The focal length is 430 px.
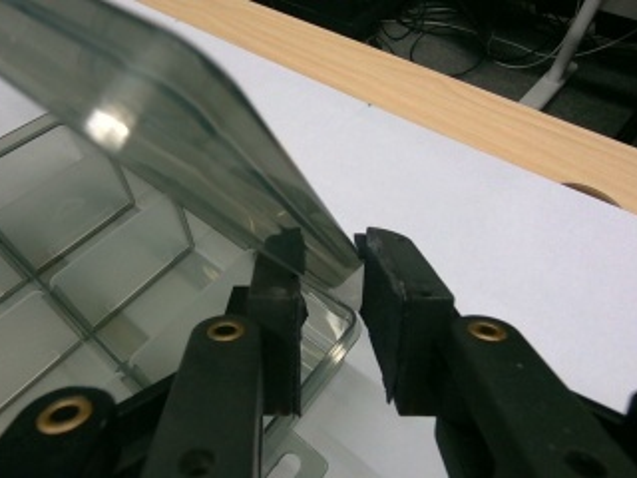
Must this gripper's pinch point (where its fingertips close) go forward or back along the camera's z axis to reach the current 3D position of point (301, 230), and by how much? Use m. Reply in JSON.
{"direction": "back", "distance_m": 0.034}

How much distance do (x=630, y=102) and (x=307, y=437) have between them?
65.54 inches

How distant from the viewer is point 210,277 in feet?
0.681

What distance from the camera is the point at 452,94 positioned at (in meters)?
0.347

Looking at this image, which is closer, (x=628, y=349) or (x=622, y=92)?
(x=628, y=349)

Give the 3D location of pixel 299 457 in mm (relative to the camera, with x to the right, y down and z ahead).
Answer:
(-6, 66, 131)

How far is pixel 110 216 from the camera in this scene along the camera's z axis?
226 mm

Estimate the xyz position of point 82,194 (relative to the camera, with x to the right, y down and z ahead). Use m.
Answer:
(-0.115, -0.022, 0.204)

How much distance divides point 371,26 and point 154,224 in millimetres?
1610

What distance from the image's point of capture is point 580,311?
20.3cm

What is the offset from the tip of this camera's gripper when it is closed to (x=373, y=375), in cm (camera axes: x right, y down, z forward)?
(2.0, 5.1, 7.0)

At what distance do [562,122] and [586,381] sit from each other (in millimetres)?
217

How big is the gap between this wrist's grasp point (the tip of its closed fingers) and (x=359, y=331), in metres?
0.045

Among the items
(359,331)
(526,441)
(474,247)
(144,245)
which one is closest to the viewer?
(526,441)

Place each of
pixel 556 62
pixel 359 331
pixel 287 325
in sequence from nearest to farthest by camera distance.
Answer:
pixel 287 325 → pixel 359 331 → pixel 556 62

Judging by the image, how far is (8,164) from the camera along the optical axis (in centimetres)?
21.2

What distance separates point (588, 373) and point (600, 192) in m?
0.149

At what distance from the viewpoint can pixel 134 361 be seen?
0.132 metres

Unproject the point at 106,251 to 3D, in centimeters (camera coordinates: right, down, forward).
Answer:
(-8.6, 0.5, 17.1)

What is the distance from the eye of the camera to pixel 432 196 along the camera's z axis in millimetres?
246

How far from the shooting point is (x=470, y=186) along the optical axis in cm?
25.2

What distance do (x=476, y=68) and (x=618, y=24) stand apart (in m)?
0.406

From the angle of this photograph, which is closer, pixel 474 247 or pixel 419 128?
pixel 474 247

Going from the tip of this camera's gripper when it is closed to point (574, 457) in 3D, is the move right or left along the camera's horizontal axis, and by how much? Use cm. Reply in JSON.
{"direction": "right", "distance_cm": 2.4}

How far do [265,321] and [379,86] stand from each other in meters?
0.318

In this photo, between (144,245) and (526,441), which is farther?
(144,245)

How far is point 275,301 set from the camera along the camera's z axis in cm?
7.0
